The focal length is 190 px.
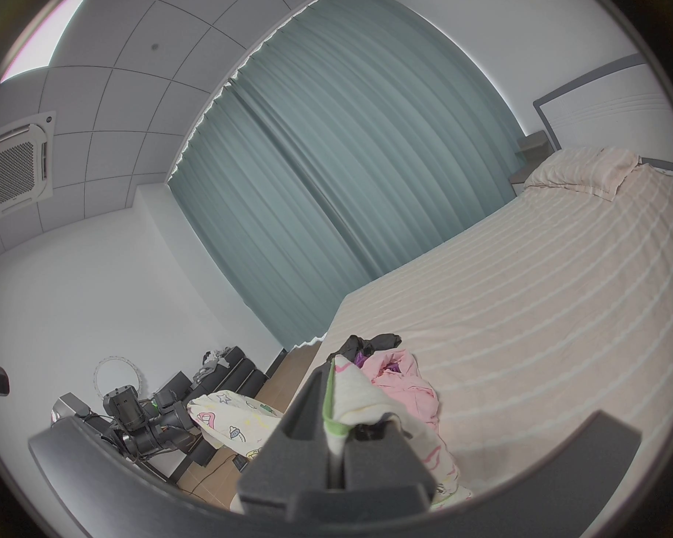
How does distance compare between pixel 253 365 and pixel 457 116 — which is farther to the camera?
pixel 253 365

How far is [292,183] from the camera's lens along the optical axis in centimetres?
156.2

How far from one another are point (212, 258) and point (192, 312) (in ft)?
2.370

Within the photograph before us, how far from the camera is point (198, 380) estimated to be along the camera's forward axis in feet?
4.710

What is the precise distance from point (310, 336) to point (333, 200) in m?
1.543

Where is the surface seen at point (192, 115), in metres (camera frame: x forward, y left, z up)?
(1.403, 1.580, 1.711)

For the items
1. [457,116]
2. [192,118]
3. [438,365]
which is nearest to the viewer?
[438,365]

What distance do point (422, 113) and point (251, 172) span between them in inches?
61.66

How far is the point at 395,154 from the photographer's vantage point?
127.7 centimetres

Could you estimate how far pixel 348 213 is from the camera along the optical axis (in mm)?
1534

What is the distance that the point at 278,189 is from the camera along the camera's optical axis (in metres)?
1.615

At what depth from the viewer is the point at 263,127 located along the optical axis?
1.419 m

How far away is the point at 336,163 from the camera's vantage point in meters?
1.406

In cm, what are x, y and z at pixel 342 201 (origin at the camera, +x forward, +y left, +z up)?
(150.7, -5.3, 55.1)

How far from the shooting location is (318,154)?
1408 mm

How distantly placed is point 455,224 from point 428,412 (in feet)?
4.655

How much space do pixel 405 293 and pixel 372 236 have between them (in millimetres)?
721

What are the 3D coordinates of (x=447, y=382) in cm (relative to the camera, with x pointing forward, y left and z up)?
(39.8, -28.1, -28.3)

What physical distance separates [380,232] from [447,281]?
0.833 meters

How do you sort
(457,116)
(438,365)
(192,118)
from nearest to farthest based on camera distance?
1. (438,365)
2. (457,116)
3. (192,118)

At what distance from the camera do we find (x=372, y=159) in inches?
52.43

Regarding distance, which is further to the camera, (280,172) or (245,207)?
(245,207)

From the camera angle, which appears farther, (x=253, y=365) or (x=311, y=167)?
(x=253, y=365)
